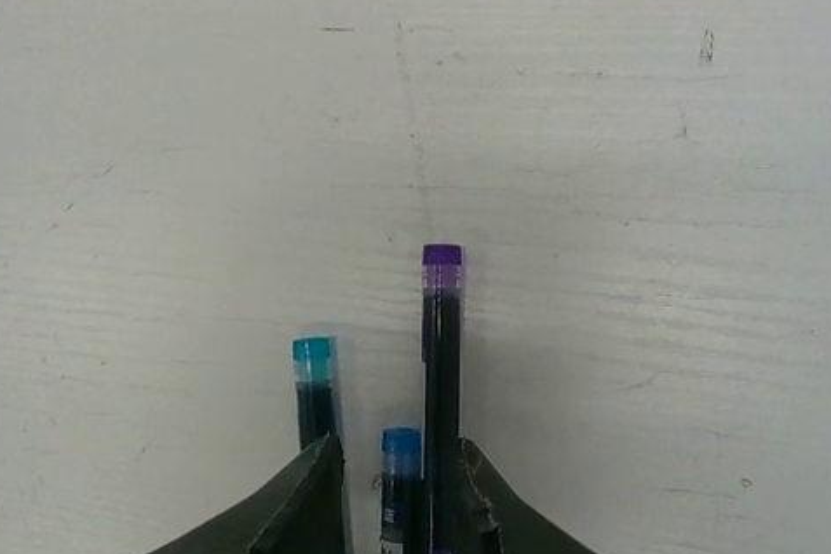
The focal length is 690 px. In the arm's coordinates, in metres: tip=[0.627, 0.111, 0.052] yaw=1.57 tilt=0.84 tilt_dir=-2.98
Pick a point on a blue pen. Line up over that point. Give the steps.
Blue pen: pixel (399, 439)
Going straight down, the gripper lands at: (412, 439)
Gap right in the picture ~ -0.003 m
Gap up in the picture ~ 0.000 m
Picture right, in the arm's axes = (cos(yaw), sin(yaw)) = (cos(1.57), sin(1.57)) = (0.001, 1.000)
Picture up, in the arm's axes = (-sin(yaw), cos(yaw)) = (-1.000, 0.001)
Move = gap right * picture right + gap up * picture up = -0.003 * (0.001, 1.000) + 0.000 * (-1.000, 0.001) = (0.000, -0.003) m
Goal = tip + move = (0.627, 0.111) + (0.000, -0.003) = (0.627, 0.108) m
Length of the move = sqrt(0.000**2 + (-0.003)**2) = 0.003 m
Already lined up (within 0.02 m)? 0.003 < 0.02, so yes
